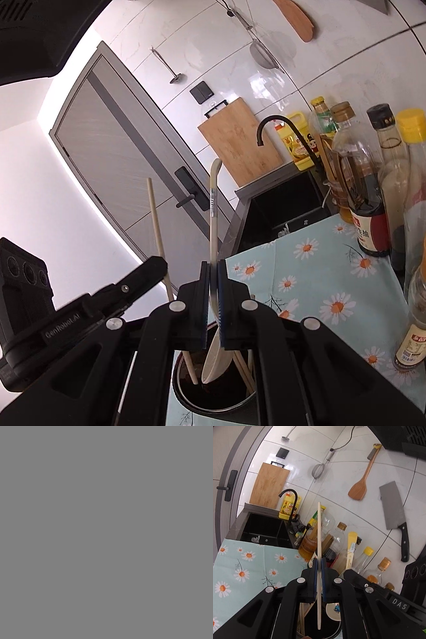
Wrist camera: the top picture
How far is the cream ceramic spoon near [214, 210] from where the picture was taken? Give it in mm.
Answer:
Around 131mm.
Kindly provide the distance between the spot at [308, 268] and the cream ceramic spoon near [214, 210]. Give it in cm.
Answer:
Around 33.0cm.
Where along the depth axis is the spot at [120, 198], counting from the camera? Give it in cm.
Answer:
Around 131.4cm.
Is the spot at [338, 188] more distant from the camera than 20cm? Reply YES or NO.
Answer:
YES.
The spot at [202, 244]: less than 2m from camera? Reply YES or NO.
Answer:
YES.
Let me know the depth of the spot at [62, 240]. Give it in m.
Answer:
Around 1.119m.
